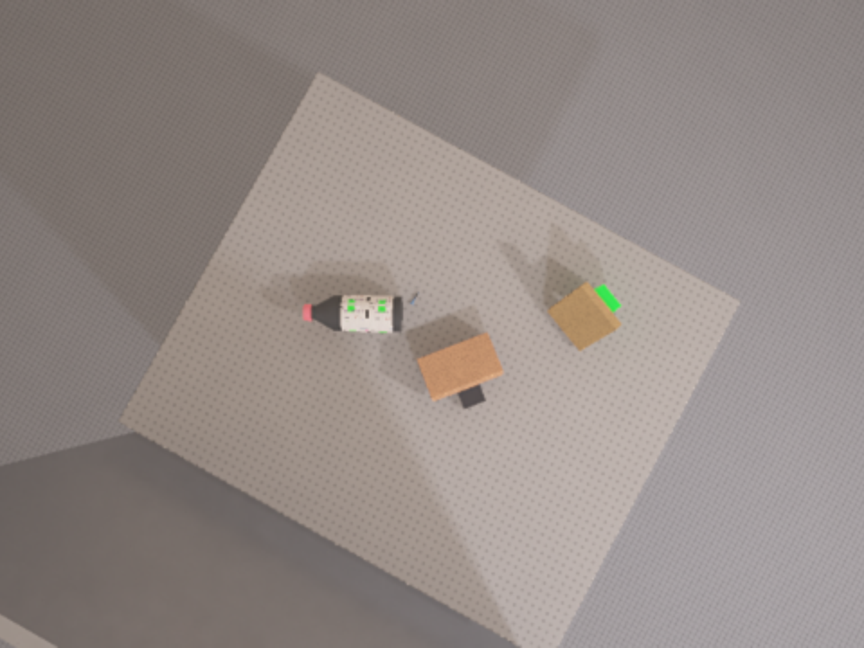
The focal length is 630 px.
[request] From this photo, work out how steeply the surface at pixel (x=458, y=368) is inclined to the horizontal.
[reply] 13°
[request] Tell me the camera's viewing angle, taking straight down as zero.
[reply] 3°
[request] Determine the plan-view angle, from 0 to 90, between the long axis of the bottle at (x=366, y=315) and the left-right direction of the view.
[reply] 1°
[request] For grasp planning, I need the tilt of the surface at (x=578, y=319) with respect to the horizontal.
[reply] 53°
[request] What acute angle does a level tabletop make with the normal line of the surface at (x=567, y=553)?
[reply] 90°
